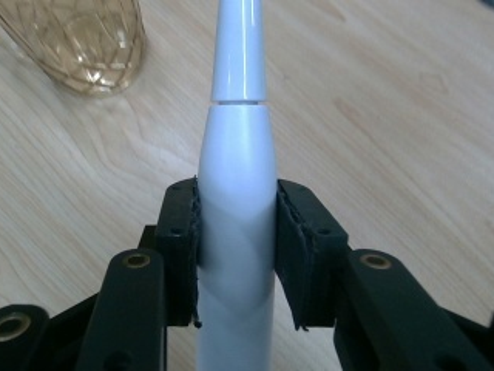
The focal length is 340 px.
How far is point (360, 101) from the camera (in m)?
0.22
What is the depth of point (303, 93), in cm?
22.2
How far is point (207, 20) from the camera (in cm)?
23.5
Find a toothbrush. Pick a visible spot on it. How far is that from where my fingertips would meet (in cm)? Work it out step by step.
Where the fingertips would meet: at (232, 211), depth: about 11.2 cm
Toothbrush: at (236, 176), depth: about 9.0 cm
Ahead = object depth - fingertip depth = 9.0 - 11.2 = -2.2 cm
Right of the fingertips: about -0.1 cm
Down from the fingertips: about -1.1 cm
Straight-line distance = sqrt(ahead^2 + right^2 + down^2) = sqrt((-2.2)^2 + (-0.1)^2 + (-1.1)^2) = 2.5 cm
